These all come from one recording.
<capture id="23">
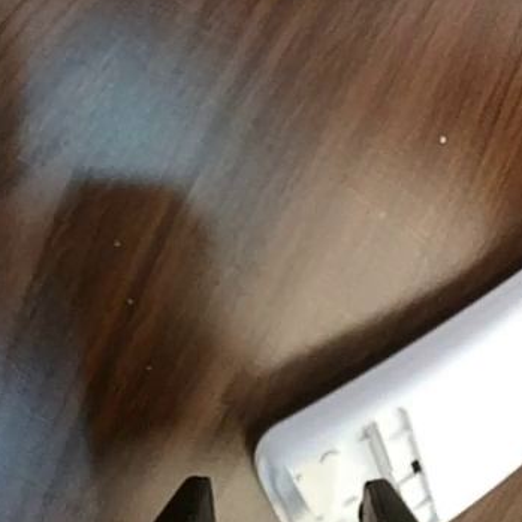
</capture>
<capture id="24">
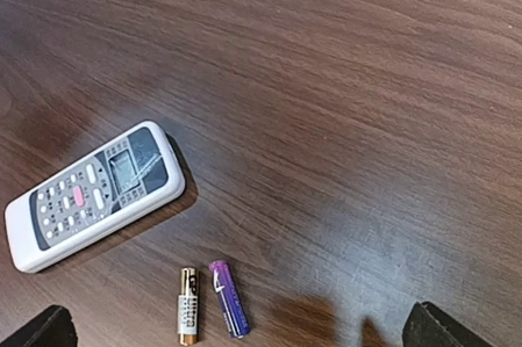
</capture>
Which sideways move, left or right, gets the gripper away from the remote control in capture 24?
right
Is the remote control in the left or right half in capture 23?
right
